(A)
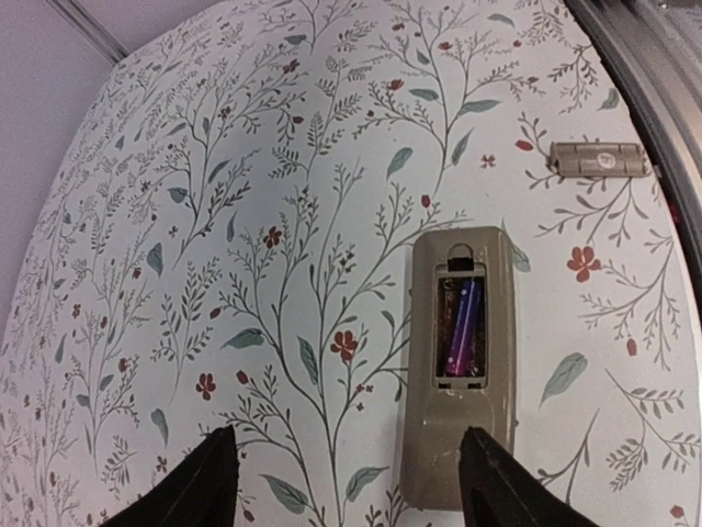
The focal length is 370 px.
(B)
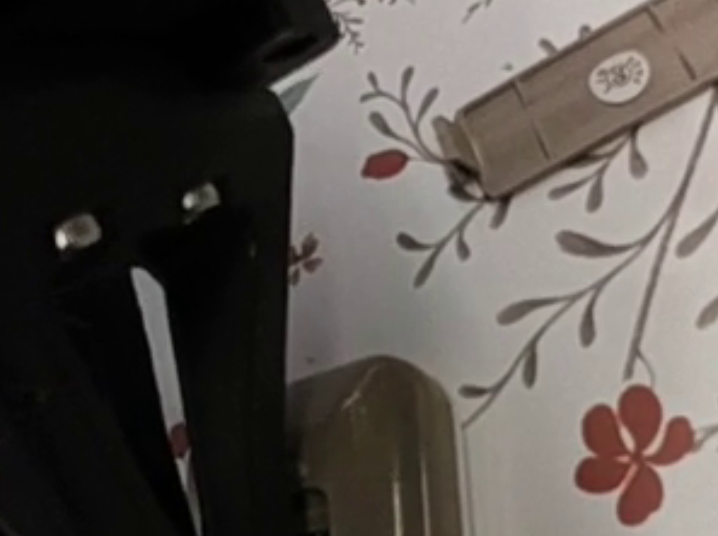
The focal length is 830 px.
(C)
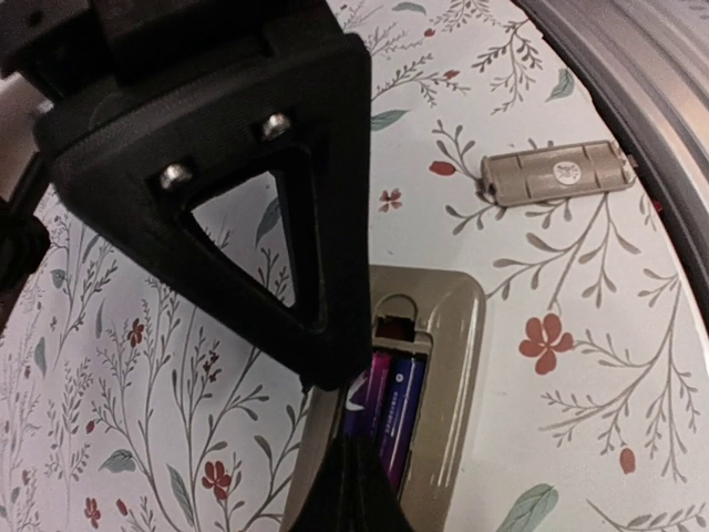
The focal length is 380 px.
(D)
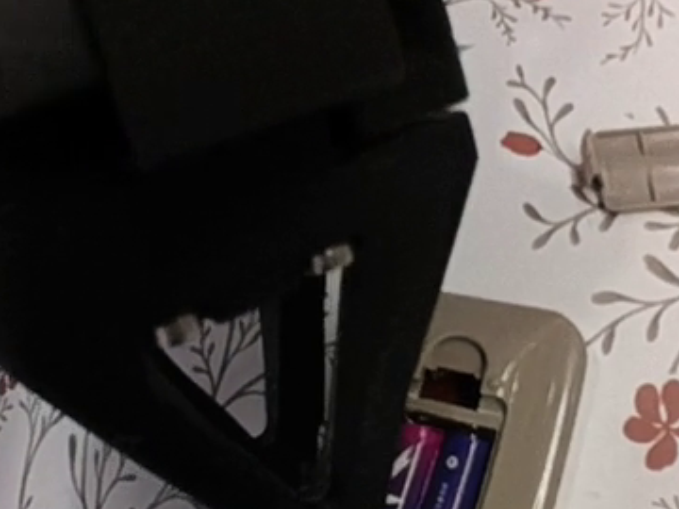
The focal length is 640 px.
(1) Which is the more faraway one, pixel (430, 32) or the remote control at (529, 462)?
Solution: The remote control at (529, 462).
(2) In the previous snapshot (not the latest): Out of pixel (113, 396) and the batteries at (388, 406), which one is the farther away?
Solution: Pixel (113, 396).
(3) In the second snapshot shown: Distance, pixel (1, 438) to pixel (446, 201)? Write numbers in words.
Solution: One hundred millimetres.
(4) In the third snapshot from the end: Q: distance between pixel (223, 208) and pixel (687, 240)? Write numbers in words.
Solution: Sixty-nine millimetres.
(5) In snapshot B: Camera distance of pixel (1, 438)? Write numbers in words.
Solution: Sixty-nine millimetres.
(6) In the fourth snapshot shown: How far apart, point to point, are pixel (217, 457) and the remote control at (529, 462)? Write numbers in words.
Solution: Fifty-eight millimetres.
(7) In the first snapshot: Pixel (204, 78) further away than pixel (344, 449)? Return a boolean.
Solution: True
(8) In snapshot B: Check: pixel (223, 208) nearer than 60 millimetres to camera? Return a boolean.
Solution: False
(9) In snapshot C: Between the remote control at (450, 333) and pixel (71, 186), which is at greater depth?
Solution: The remote control at (450, 333).
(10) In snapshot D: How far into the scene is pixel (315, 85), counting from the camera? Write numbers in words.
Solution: Fifty-six millimetres.
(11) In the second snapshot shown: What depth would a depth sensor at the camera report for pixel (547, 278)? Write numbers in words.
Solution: One hundred thirty-one millimetres.
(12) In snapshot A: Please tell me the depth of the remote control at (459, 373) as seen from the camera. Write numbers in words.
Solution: One hundred forty-nine millimetres.
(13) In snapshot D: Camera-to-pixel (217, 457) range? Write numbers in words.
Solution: Eighty-three millimetres.
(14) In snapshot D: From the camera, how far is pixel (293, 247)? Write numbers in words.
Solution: Seventy-six millimetres.
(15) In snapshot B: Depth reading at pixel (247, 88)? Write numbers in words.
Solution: One hundred eight millimetres.
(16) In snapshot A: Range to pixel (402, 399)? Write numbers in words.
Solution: One hundred seventy-three millimetres.
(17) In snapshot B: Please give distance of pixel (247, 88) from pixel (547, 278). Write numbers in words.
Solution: Fifty-seven millimetres.
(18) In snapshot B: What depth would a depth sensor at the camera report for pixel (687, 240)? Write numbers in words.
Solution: One hundred twenty millimetres.
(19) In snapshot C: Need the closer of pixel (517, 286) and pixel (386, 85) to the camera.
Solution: Pixel (517, 286).
